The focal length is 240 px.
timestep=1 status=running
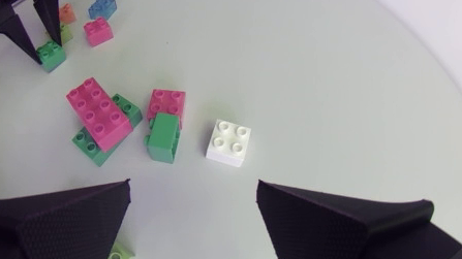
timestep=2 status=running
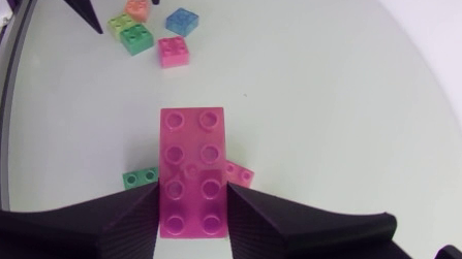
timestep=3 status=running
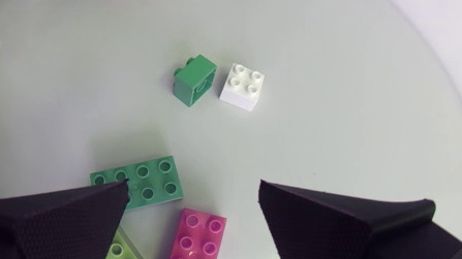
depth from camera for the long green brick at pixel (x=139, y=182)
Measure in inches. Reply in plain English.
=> Seen from the camera, the long green brick at pixel (x=139, y=182) lies at a depth of 5.9 inches.
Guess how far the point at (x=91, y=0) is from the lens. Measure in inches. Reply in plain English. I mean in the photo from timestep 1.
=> The camera is separated from the point at (x=91, y=0) by 11.9 inches.
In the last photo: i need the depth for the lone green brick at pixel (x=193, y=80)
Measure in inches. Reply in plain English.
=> The camera is separated from the lone green brick at pixel (x=193, y=80) by 7.0 inches.
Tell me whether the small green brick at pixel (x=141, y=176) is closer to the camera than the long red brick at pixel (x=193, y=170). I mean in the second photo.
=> no
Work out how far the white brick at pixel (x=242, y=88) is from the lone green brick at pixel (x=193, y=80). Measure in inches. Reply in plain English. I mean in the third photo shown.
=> The distance from the white brick at pixel (x=242, y=88) to the lone green brick at pixel (x=193, y=80) is 1.7 inches.
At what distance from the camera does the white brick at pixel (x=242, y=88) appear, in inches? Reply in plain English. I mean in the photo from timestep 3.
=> Relative to the camera, the white brick at pixel (x=242, y=88) sits at a depth of 7.9 inches.
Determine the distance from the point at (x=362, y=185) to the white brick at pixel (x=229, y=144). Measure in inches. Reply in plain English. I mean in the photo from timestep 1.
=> As the crow flies, the point at (x=362, y=185) to the white brick at pixel (x=229, y=144) is 6.0 inches.
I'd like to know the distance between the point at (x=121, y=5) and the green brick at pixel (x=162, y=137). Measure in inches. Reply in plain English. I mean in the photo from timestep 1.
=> The estimated distance from the green brick at pixel (x=162, y=137) to the point at (x=121, y=5) is 10.3 inches.
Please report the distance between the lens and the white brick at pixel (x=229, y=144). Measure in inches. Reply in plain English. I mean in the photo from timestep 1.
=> The estimated depth of the white brick at pixel (x=229, y=144) from the camera is 7.7 inches.
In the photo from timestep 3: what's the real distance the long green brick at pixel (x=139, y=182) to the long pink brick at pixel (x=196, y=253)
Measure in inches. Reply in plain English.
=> A straight line from the long green brick at pixel (x=139, y=182) to the long pink brick at pixel (x=196, y=253) would be 2.5 inches long.
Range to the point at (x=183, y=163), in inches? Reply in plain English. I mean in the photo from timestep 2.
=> The distance from the camera to the point at (x=183, y=163) is 4.1 inches.
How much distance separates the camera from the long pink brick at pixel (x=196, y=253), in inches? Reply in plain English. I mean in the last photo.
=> The camera is separated from the long pink brick at pixel (x=196, y=253) by 5.6 inches.
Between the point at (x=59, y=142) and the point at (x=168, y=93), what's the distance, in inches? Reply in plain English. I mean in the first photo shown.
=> In the real scene, the point at (x=59, y=142) and the point at (x=168, y=93) are separated by 4.8 inches, point to point.
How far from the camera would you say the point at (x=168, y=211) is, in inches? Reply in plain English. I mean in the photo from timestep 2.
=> Relative to the camera, the point at (x=168, y=211) sits at a depth of 3.9 inches.
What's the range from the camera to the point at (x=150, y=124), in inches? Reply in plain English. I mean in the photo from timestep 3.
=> The point at (x=150, y=124) lies at roughly 7.4 inches from the camera.
